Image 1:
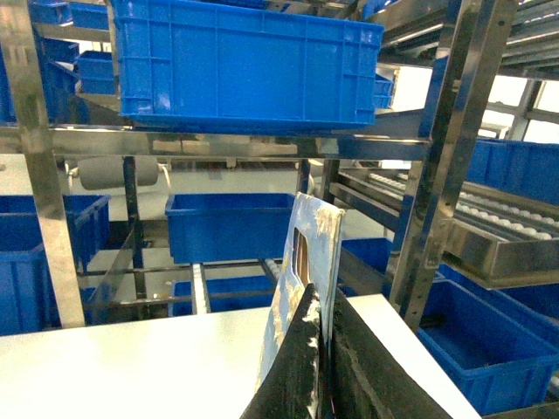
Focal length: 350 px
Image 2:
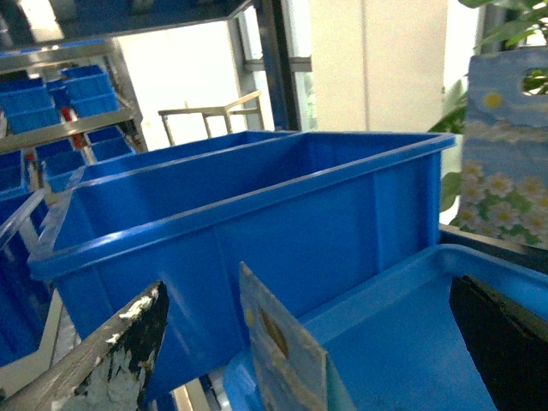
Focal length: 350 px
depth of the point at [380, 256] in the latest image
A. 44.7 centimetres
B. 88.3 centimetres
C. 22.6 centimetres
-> A
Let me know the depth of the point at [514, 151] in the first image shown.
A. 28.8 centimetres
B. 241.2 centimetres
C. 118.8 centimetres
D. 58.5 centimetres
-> C
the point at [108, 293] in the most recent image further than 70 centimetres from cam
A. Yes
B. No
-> B
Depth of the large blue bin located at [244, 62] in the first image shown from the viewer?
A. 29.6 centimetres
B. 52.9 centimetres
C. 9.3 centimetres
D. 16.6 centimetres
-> B
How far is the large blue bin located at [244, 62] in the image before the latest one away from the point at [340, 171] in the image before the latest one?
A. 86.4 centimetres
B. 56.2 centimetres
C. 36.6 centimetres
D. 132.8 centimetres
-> A
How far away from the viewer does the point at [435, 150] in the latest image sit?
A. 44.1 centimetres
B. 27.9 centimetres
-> A
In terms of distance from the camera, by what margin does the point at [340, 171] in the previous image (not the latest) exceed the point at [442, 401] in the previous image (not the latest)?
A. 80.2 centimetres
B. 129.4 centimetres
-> A
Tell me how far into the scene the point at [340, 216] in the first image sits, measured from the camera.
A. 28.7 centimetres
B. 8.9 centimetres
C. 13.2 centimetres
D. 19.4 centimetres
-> B
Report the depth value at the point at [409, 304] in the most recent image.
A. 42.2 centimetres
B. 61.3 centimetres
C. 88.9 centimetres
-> A
